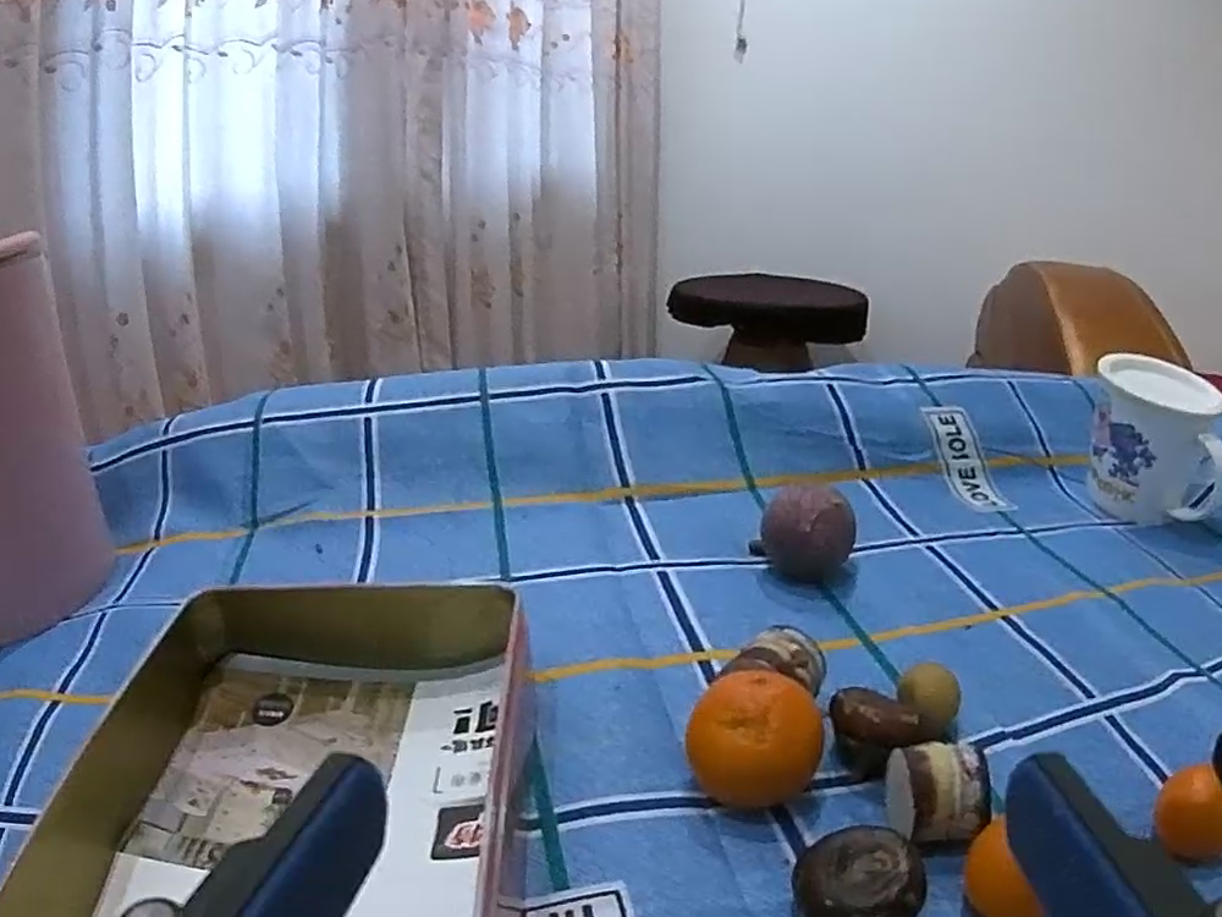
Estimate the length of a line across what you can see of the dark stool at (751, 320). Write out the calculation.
Real span: about 57.8 cm
Opposite edges: (669, 311), (864, 334)
Apparent span = sqrt((864 - 669)^2 + (334 - 311)^2) = 196 px
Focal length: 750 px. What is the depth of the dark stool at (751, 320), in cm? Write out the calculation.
Depth = focal length * real span / apparent span = 750 * 57.8 / 196 = 221.2 cm
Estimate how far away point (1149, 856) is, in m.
0.07
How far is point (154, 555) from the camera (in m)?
0.37
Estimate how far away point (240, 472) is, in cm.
41.4
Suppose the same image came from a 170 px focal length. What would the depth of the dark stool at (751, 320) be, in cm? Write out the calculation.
Depth = focal length * real span / apparent span = 170 * 57.8 / 196 = 50.1 cm
